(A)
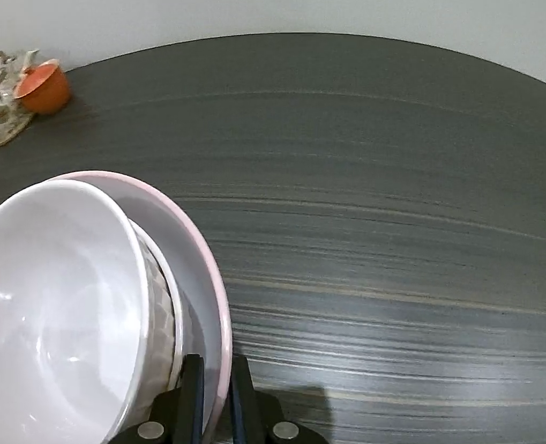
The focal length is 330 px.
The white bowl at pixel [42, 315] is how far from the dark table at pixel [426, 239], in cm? 27.6
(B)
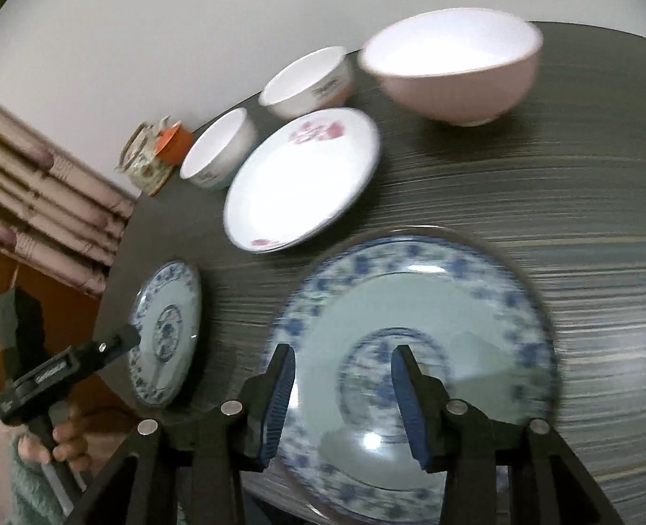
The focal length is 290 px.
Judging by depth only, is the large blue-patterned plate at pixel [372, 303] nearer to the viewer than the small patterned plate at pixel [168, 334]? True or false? True
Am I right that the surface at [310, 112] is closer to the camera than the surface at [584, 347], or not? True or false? False
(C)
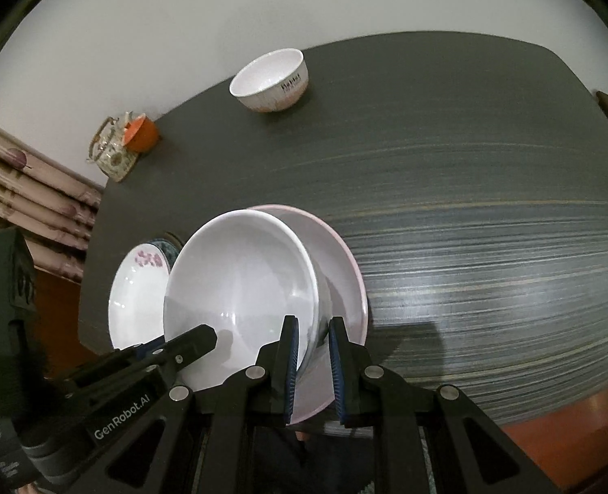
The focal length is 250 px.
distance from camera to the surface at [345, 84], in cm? 29.3
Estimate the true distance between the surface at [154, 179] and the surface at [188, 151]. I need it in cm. 9.2
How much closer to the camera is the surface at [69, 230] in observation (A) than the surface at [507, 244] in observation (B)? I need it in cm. 3.5
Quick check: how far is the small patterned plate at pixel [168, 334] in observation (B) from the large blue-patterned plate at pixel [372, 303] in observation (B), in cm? 24.6
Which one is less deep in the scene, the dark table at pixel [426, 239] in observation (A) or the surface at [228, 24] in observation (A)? dark table at pixel [426, 239] in observation (A)
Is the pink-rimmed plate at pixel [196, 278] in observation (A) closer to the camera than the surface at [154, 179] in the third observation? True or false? True
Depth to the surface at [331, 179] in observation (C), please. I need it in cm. 24.9
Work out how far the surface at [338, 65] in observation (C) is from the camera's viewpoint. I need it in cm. 31.5
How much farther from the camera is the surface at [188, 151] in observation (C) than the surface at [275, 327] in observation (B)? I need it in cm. 17.8
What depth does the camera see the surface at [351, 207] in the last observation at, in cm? 23.1
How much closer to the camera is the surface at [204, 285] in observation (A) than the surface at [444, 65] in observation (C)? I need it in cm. 13.2
